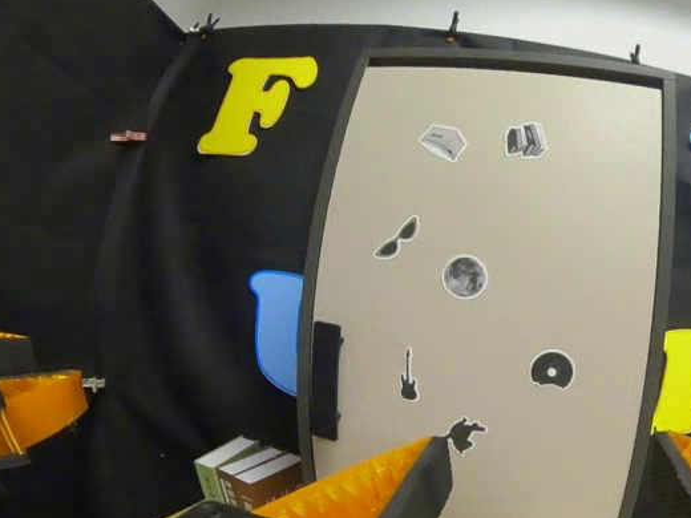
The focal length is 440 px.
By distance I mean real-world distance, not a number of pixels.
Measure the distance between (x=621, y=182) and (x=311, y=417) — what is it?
0.45 metres

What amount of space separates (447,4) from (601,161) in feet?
3.22

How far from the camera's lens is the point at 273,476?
0.67 m

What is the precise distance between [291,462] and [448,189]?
63.1 centimetres

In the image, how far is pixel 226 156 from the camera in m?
1.01

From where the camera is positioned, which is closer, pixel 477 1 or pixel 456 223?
pixel 456 223

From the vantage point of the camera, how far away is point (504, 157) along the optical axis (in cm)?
41.5

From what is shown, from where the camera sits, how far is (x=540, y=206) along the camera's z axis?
0.40 meters

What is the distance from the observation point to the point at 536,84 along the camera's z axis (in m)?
0.41

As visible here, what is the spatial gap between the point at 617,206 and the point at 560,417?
26.1 centimetres

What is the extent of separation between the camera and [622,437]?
0.34 meters

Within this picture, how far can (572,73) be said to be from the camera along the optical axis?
39.4 cm

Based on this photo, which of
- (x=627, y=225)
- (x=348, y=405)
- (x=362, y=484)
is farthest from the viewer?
(x=348, y=405)

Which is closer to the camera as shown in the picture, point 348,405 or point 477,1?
point 348,405

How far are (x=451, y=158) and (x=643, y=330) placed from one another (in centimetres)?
29.1

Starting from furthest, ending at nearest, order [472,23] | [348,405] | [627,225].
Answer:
[472,23]
[348,405]
[627,225]

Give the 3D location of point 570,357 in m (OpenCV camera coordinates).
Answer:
(0.215, 0.116, 0.370)

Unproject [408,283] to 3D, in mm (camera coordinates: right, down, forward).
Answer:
(65, 29, 441)

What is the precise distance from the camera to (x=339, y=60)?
1004 mm

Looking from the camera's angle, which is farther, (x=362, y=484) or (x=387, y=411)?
(x=387, y=411)

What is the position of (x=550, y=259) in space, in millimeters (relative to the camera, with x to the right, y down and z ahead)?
(202, 1, 386)

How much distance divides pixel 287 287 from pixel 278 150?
358 millimetres

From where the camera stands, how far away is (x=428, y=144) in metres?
0.45
